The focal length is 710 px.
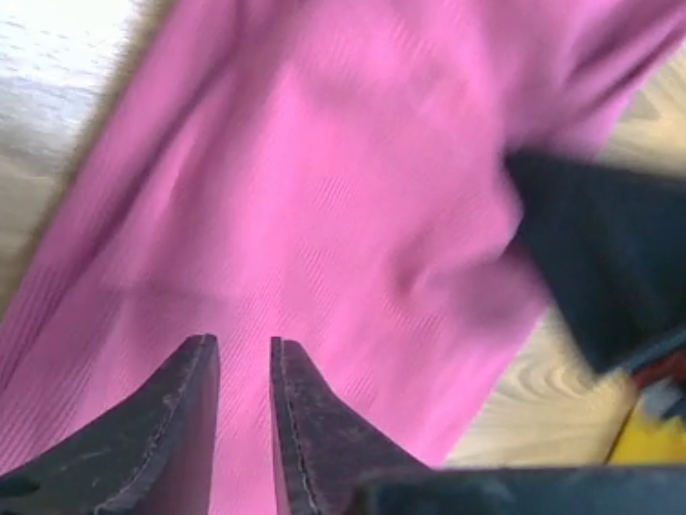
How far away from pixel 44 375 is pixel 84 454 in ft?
0.267

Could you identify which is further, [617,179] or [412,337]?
[412,337]

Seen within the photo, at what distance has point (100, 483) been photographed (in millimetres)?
72

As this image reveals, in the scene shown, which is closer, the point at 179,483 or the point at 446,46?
the point at 179,483

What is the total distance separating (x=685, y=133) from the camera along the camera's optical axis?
0.383 meters

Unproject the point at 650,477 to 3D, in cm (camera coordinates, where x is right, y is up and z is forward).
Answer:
(1.5, -1.1, 3.6)

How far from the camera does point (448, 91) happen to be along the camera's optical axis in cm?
21.5

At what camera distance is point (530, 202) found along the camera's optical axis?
229mm

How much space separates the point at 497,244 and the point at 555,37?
0.073m

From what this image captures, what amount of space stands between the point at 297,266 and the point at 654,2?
189mm

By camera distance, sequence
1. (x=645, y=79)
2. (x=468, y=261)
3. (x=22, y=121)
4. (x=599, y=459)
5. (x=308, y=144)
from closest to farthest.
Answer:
(x=22, y=121) → (x=308, y=144) → (x=468, y=261) → (x=645, y=79) → (x=599, y=459)

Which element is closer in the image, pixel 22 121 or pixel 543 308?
pixel 22 121

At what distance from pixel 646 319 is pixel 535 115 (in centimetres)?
8.9

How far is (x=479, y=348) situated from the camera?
10.79 inches

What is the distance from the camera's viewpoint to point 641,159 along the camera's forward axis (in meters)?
0.357

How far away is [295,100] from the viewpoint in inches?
6.89

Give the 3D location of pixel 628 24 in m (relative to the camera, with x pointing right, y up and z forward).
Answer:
(0.109, 0.089, 0.285)

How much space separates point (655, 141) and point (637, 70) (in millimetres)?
75

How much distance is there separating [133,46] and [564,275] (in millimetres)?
142

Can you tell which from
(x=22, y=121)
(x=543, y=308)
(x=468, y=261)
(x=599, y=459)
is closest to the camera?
(x=22, y=121)

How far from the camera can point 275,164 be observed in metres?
0.176

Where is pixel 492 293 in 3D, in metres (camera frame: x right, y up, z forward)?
(0.052, -0.013, 0.258)

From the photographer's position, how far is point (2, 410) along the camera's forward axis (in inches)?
5.92
